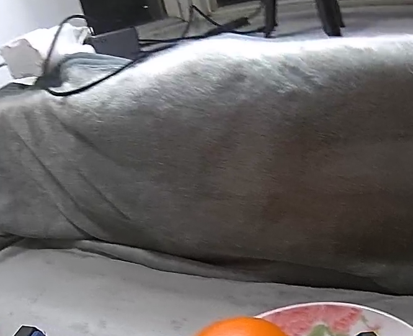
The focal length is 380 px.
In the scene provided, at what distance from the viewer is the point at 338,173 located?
250 mm

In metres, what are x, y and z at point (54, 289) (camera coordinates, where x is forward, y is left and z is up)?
(0.387, 0.170, -0.131)

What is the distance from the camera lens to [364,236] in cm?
26.4

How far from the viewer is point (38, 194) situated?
0.45 m

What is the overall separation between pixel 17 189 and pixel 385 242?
0.43 m

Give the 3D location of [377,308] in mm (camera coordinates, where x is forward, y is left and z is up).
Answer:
(270, -139, -107)

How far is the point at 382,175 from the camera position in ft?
0.78

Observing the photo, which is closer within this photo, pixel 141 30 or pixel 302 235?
pixel 302 235

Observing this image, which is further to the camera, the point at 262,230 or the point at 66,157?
the point at 66,157

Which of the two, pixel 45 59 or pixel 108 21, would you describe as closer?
pixel 45 59

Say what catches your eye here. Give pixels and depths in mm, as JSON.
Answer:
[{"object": "grey covered backrest", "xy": [316, 158], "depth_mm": 252}]

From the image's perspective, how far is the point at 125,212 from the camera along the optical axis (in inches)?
14.33

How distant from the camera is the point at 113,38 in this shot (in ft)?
1.39

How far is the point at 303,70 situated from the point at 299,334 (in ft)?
0.59

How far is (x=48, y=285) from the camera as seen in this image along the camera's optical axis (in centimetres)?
39.5

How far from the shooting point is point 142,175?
1.091 ft

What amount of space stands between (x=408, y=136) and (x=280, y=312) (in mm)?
149

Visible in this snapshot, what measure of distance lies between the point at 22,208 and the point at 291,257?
1.127ft
